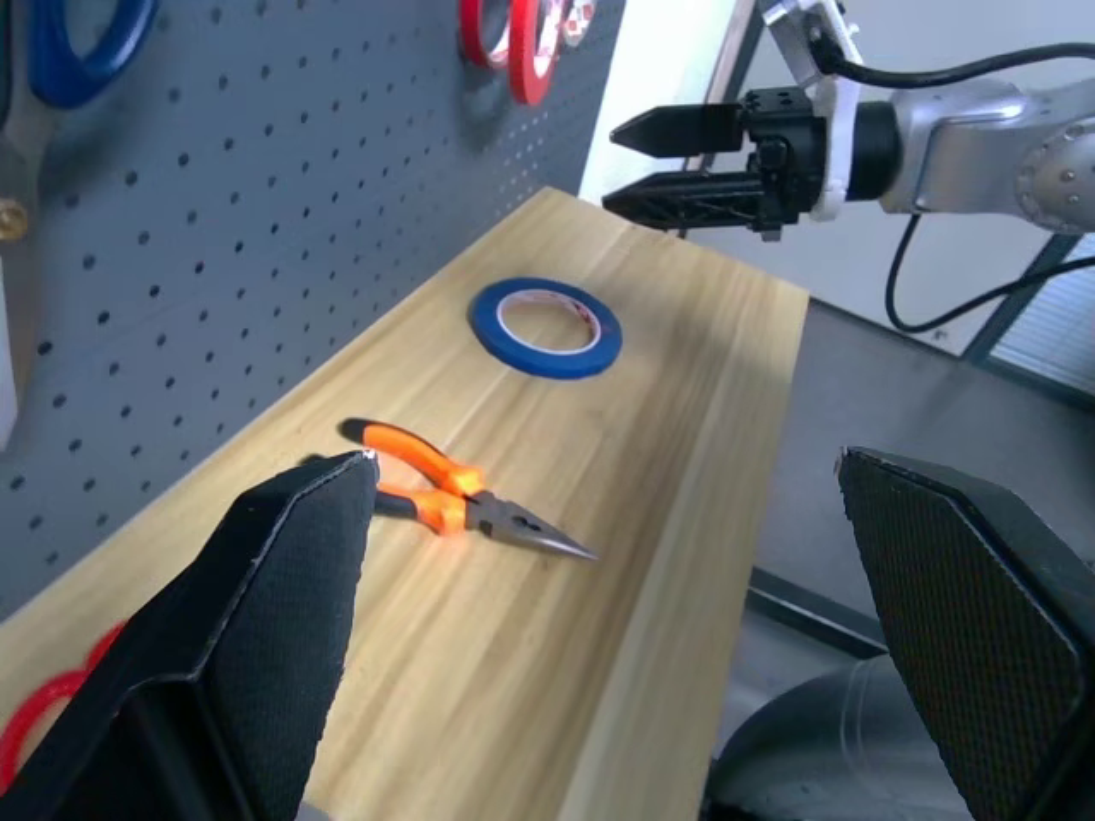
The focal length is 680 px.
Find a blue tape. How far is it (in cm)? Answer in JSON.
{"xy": [579, 363], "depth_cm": 46.7}
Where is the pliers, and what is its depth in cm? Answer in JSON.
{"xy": [457, 505], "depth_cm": 35.1}
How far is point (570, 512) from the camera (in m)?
0.380
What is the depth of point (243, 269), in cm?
31.5
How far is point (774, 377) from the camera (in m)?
0.524
